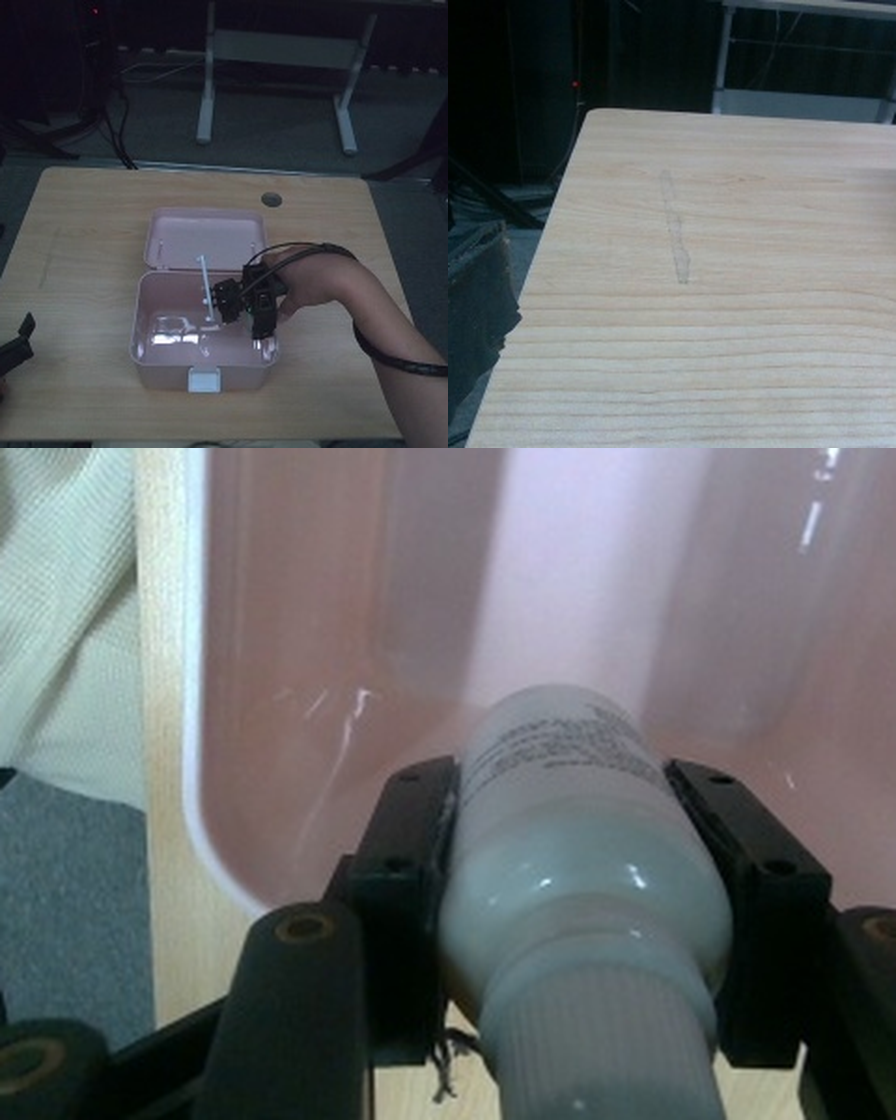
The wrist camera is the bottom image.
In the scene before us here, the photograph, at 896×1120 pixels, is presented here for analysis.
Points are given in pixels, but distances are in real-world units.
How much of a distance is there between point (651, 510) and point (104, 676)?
0.214 metres

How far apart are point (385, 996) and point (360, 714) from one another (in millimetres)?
155

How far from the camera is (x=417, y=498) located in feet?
0.685

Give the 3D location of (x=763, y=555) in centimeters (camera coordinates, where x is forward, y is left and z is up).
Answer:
(20.8, -9.7, 7.0)

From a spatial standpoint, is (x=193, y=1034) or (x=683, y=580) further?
(x=683, y=580)

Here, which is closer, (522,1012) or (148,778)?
(522,1012)

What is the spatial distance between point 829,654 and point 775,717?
2.6cm

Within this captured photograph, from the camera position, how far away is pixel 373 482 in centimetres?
20.6

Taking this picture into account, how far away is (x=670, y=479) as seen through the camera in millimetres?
201

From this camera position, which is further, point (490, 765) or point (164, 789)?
point (164, 789)

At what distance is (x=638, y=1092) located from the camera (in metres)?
0.055

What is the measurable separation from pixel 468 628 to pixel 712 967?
0.168 m

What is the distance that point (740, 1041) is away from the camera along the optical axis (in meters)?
0.079

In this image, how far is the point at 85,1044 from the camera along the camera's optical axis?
60 millimetres

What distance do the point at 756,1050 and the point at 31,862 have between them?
1.148 metres

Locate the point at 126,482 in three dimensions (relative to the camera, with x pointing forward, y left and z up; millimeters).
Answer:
(247, 111, 105)

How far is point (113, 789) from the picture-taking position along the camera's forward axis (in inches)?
12.72

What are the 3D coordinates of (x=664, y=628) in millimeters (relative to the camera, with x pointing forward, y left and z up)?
(220, -70, 50)

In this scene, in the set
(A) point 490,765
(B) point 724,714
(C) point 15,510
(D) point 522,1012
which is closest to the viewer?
(D) point 522,1012

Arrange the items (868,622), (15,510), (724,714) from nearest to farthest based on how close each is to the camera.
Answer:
1. (868,622)
2. (724,714)
3. (15,510)

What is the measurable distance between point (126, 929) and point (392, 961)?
1.121 metres

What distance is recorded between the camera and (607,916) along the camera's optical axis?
0.067 metres

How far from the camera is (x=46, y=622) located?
0.881 ft
